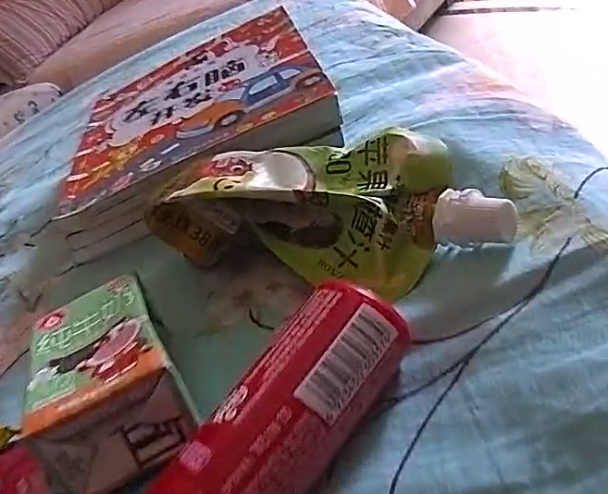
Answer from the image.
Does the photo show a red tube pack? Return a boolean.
true
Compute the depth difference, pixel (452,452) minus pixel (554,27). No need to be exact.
-1285 millimeters
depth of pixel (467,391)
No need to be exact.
149 millimeters
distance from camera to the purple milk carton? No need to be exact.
not in this picture
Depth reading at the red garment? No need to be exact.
no red garment in this image
